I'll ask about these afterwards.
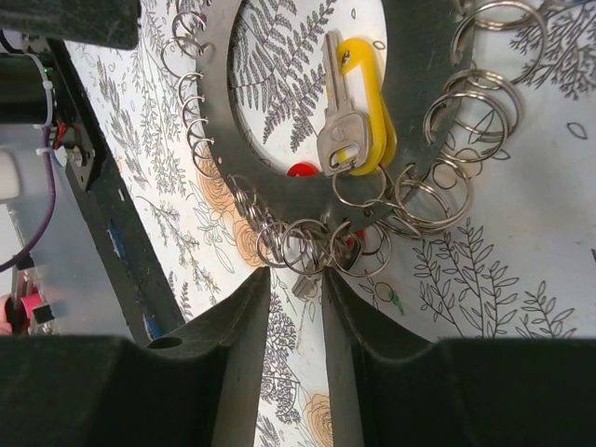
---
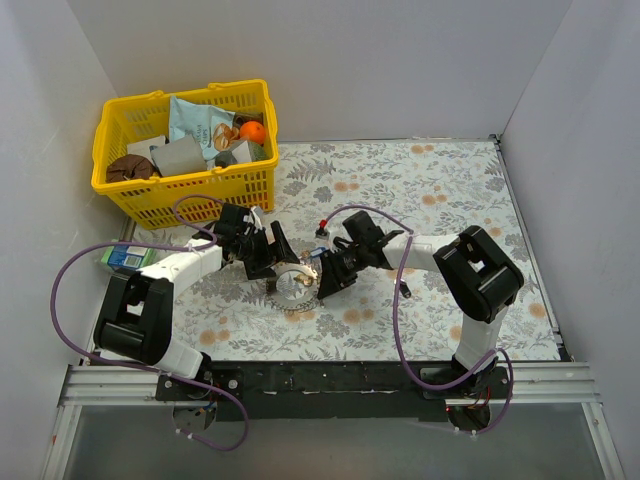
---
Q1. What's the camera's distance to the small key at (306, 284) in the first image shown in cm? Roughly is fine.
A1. Roughly 18 cm.

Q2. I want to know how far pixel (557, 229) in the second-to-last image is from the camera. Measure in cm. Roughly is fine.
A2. Its depth is about 10 cm.

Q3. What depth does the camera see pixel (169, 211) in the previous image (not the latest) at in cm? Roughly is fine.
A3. Pixel (169, 211) in the previous image (not the latest) sits about 26 cm away.

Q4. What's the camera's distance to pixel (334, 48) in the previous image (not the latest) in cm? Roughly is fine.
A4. That's 13 cm.

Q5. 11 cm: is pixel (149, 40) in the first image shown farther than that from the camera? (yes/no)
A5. Yes.

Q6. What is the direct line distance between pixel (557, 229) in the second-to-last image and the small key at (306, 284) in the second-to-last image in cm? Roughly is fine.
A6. ~10 cm

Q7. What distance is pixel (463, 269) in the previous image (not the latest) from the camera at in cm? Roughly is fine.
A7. Depth: 12 cm.

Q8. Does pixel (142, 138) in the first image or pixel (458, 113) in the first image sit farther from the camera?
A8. Pixel (142, 138) in the first image.

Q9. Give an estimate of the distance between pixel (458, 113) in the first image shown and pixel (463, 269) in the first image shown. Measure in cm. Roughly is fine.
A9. 5 cm or so.

